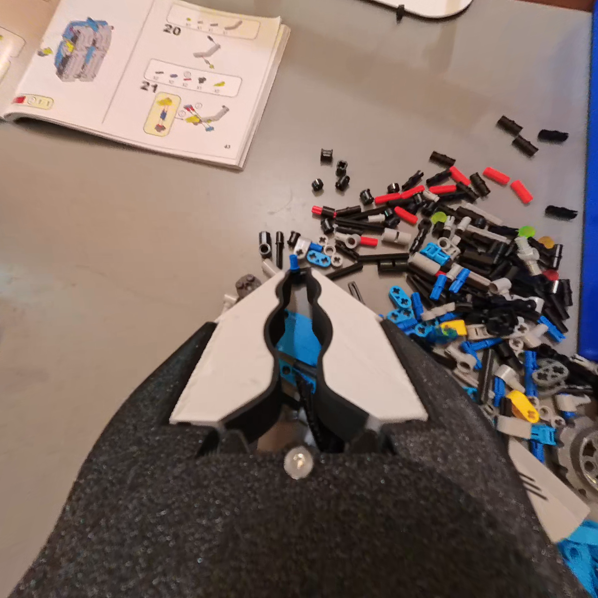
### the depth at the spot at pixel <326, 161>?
The spot at pixel <326, 161> sits about 177 mm away.

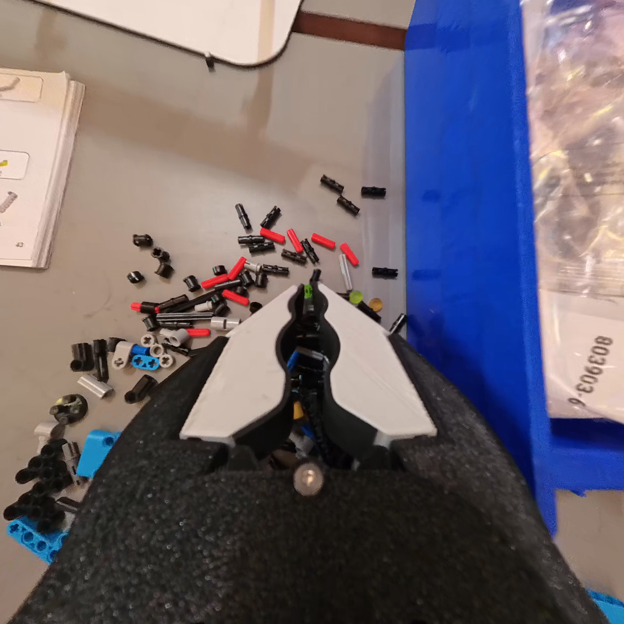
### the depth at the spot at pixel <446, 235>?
The spot at pixel <446, 235> sits about 112 mm away.

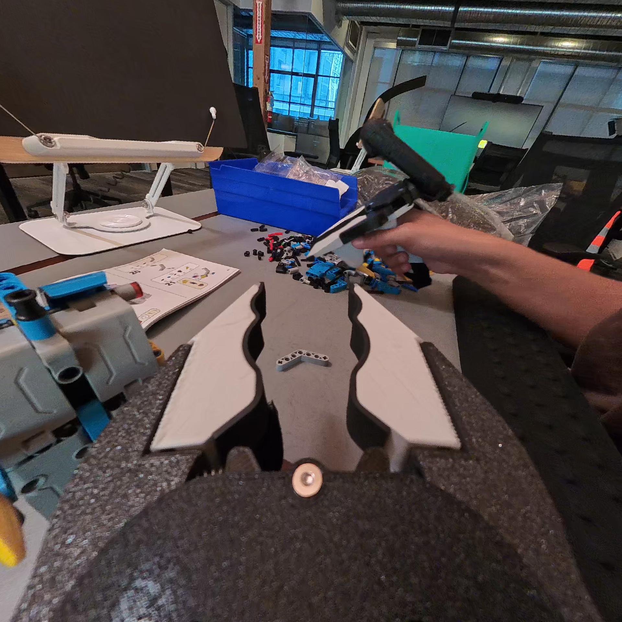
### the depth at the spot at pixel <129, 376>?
The spot at pixel <129, 376> sits about 112 mm away.

